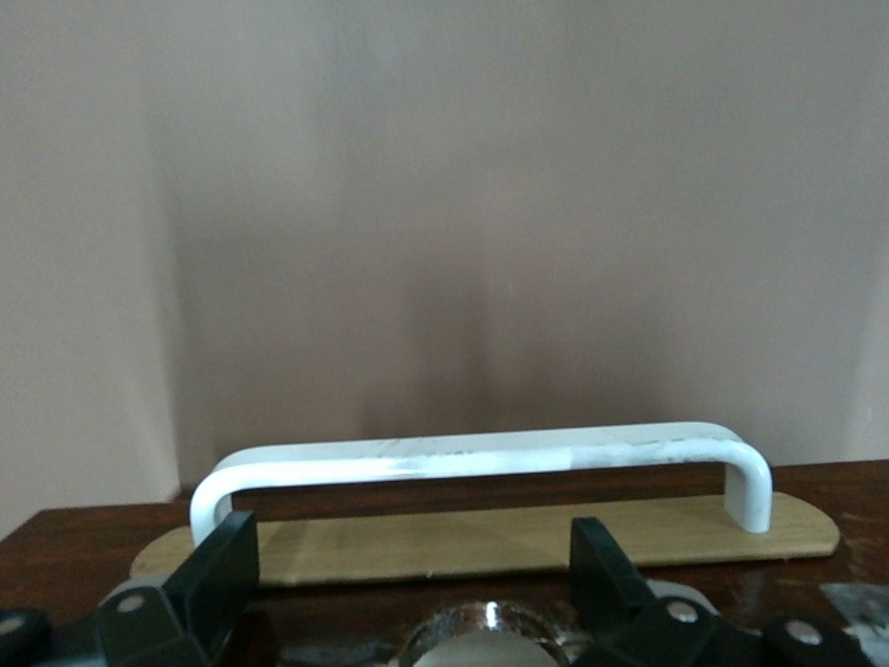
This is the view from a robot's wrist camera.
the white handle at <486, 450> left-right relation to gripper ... right
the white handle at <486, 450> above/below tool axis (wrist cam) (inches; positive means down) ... -1.2
